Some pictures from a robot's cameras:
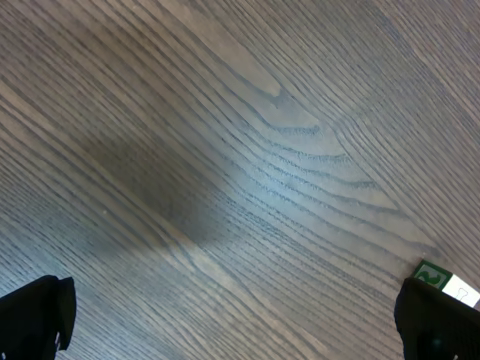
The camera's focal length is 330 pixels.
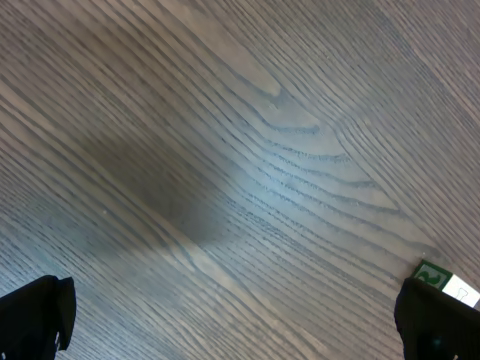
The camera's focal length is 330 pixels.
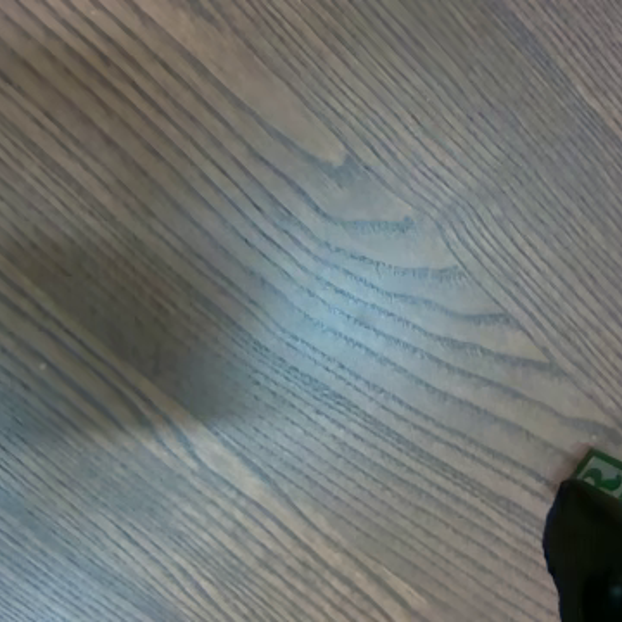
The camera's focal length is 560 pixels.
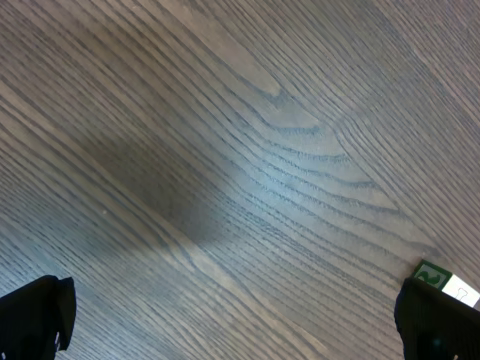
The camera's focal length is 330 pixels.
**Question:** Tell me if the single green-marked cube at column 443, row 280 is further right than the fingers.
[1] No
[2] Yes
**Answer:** 2

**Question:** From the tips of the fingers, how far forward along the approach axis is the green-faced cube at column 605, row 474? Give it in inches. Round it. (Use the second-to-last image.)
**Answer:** 5 inches

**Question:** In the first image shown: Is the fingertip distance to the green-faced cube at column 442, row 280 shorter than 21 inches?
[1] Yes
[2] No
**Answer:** 1

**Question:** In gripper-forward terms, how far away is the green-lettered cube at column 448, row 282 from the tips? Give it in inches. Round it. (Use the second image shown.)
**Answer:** 4 inches

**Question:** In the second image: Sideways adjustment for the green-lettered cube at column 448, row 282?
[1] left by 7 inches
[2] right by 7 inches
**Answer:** 2

